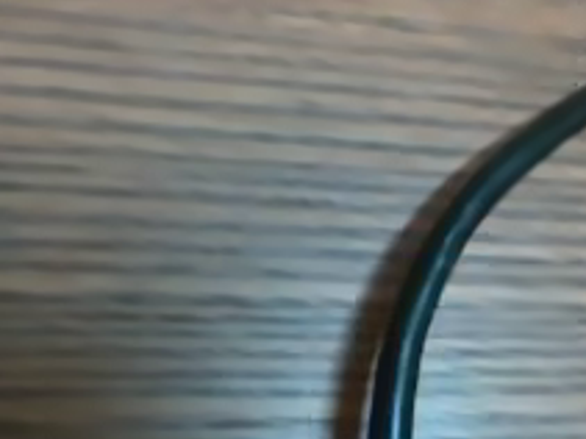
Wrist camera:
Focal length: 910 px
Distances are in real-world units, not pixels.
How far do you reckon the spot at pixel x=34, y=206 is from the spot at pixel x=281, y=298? around 30mm
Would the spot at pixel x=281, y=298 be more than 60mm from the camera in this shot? yes
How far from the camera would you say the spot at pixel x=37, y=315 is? around 106mm
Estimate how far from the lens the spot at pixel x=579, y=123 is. around 121mm
